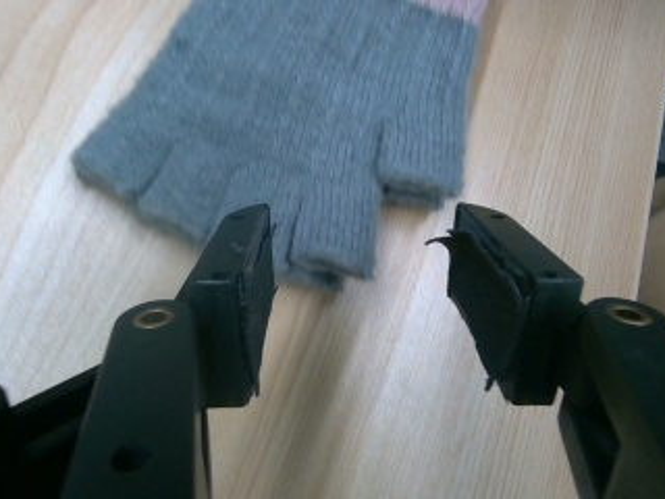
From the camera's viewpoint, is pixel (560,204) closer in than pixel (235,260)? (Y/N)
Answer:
N
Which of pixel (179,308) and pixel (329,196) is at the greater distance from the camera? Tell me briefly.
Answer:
My answer is pixel (329,196).
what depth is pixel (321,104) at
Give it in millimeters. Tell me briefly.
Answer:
It's about 164 mm away.
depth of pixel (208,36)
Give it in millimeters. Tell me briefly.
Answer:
Close to 161 mm.
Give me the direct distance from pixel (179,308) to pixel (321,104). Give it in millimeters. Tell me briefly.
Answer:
approx 111 mm
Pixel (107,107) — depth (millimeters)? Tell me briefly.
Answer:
Looks like 153 mm.
